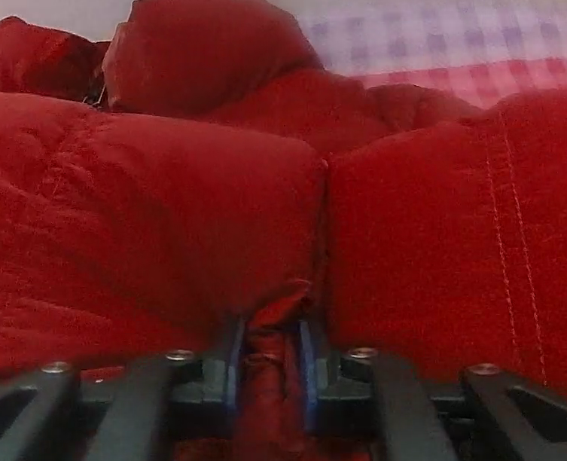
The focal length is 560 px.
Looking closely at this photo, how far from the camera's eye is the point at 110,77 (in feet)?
0.86

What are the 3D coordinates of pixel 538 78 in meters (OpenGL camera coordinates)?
(0.151, 0.088, -0.298)

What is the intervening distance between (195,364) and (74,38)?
0.27 metres

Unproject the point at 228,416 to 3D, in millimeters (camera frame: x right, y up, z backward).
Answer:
(-9, -32, -92)

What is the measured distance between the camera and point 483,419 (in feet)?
0.26

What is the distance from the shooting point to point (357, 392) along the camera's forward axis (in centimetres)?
9.7

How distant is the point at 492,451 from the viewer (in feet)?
0.24

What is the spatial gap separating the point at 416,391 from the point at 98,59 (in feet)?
0.90

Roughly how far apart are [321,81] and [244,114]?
40 mm

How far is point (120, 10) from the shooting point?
16.47 inches

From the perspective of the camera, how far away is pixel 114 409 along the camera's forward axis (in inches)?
3.06

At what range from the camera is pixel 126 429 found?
2.83 inches

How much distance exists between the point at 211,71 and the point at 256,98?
25 mm

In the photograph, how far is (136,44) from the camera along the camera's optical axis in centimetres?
25.3

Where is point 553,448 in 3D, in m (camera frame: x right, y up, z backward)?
(0.035, -0.029, -0.064)

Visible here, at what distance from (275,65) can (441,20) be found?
0.15m

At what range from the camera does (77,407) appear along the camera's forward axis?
0.08 meters

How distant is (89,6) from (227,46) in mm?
240
